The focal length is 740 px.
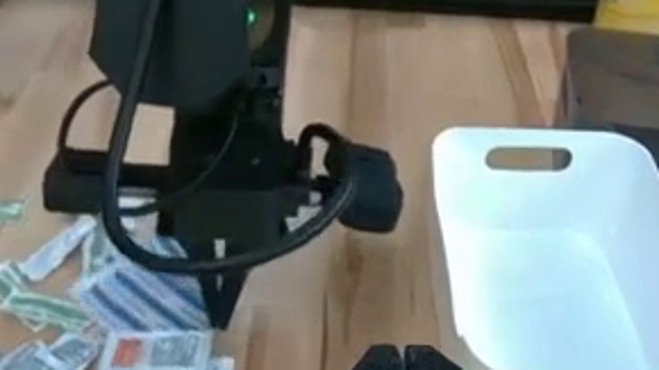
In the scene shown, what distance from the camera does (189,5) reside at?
28.9 centimetres

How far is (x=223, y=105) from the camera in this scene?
13.14 inches

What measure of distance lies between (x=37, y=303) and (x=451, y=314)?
25.2 centimetres

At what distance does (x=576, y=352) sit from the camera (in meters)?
0.438

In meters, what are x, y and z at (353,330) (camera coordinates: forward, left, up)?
(0.448, -0.015, -0.090)

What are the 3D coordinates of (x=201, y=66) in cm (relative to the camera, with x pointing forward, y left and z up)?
(29.5, 5.0, 4.5)

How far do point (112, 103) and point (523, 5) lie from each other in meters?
0.423

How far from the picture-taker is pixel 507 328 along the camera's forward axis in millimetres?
452

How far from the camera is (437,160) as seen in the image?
464 mm

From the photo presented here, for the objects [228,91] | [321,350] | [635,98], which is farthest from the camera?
[635,98]

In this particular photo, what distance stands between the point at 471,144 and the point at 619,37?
191 millimetres

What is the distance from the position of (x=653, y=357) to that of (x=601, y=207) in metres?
0.116

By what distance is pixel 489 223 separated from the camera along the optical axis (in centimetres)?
51.7

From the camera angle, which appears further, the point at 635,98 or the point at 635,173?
the point at 635,98

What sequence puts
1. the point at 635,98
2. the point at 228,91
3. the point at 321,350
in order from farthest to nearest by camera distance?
the point at 635,98, the point at 321,350, the point at 228,91

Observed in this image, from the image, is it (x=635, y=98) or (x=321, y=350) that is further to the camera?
(x=635, y=98)

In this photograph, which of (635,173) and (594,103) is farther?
(594,103)

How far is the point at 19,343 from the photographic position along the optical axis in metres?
0.428

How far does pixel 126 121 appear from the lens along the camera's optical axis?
0.289 metres

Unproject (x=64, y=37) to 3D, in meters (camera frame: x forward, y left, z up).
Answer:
(0.708, 0.246, 0.136)

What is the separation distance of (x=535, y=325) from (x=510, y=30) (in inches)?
15.42

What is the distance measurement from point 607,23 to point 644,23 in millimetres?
36

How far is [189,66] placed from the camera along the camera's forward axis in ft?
0.971
